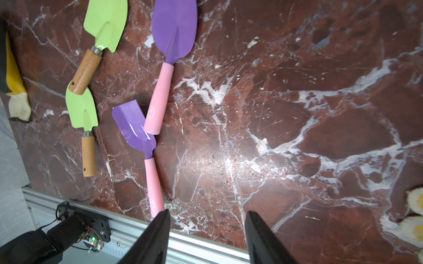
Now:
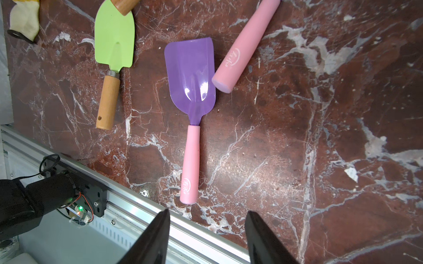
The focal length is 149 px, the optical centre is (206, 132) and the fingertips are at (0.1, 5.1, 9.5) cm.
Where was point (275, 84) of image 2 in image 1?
[191, 117]
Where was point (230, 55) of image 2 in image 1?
[149, 111]
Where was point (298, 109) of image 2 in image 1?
[209, 131]
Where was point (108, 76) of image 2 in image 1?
[84, 137]
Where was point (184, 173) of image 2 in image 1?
[149, 195]
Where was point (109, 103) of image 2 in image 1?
[89, 156]
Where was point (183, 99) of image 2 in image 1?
[137, 141]
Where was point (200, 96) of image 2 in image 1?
[147, 136]
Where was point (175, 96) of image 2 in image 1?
[130, 141]
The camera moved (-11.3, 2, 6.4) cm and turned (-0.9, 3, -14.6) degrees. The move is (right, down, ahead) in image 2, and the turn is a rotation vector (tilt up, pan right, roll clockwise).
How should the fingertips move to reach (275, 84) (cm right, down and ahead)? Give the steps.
In image 1: (191, 117)
Lens distortion: small
Corrected for the turn = (191, 117) rotated by (0.9, -3, 14.6) degrees = (188, 110)
Disparity in x = 188 - 275 = -87 px
Pixels from centre = 188 - 206 = -18 px
Depth = (focal length * move right - pixels from centre * move ahead) / disparity = (149 * (-11.3) - (-18) * 6.4) / (-87) = (-1683.7 - (-115.2)) / (-87) = -1568.5 / (-87) = 18.0 cm
Right of the camera ~ 8.3 cm
Down from the camera ~ -5.4 cm
From the fingertips = (right, down, depth) - fingertips = (8.3, -5.4, 18.0) - (0.1, 5.1, 9.5) = (8.2, -10.5, 8.5) cm
If I closed now, would that point be between the fingertips? no
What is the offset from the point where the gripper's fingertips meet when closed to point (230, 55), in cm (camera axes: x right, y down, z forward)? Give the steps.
In image 1: (149, 111)
Lens distortion: small
Corrected for the turn = (149, 111) rotated by (0.9, -3, 14.6) degrees = (147, 93)
Disparity in x = 147 - 230 = -83 px
Pixels from centre = 147 - 206 = -59 px
Depth = (focal length * move right - pixels from centre * move ahead) / disparity = (149 * (-11.3) - (-59) * 6.4) / (-83) = (-1683.7 - (-377.6)) / (-83) = -1306.1 / (-83) = 15.7 cm
Right of the camera ~ 2.5 cm
Down from the camera ~ -7.6 cm
From the fingertips = (right, down, depth) - fingertips = (2.5, -7.6, 15.7) - (0.1, 5.1, 9.5) = (2.4, -12.7, 6.2) cm
If I closed now, would that point be between the fingertips? no
